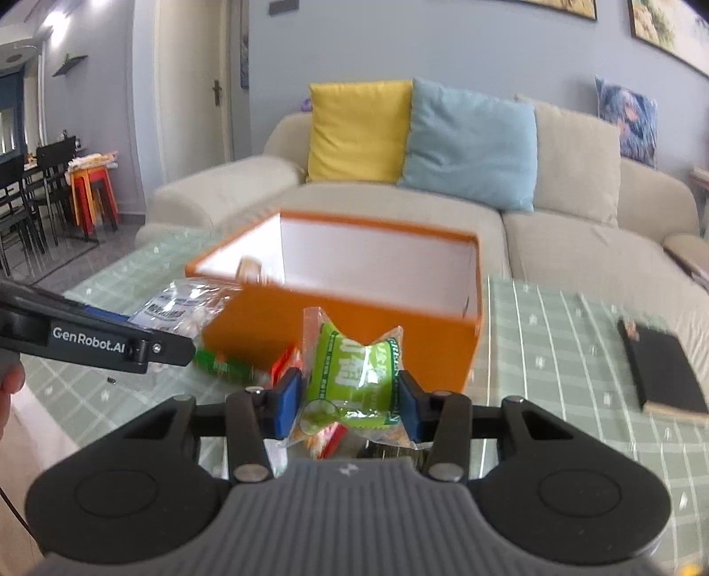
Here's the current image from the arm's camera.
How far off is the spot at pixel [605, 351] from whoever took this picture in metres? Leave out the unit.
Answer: 0.362
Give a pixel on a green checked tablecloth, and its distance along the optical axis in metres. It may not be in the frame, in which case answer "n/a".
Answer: [553, 355], 0.365 metres
